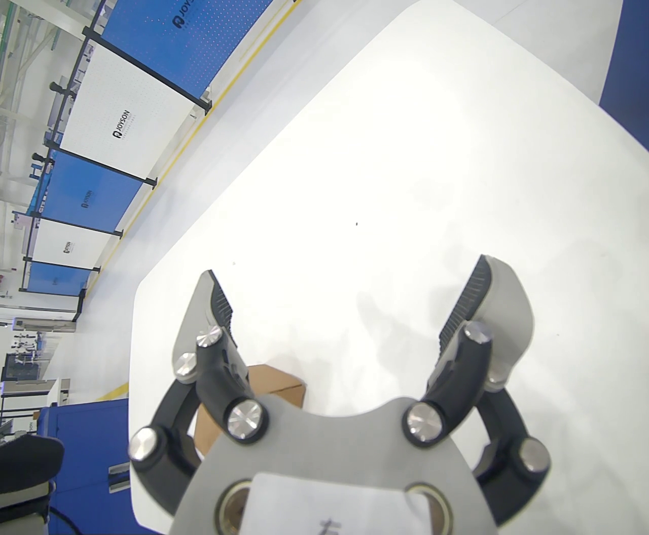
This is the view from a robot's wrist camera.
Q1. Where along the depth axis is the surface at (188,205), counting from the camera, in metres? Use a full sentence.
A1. From the viewpoint of this photo, the surface at (188,205) is 2.561m away.

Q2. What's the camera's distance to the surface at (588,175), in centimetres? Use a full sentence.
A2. Seen from the camera, the surface at (588,175) lies at a depth of 17.5cm.

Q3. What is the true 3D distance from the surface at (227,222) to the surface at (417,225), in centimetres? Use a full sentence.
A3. Taking depth into account, the surface at (227,222) and the surface at (417,225) are 37.3cm apart.

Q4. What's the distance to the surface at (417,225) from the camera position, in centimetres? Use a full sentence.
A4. The distance between the lens and the surface at (417,225) is 24.7cm.

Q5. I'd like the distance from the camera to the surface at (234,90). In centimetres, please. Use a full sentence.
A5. Seen from the camera, the surface at (234,90) lies at a depth of 246.4cm.

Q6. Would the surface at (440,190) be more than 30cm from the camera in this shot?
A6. No

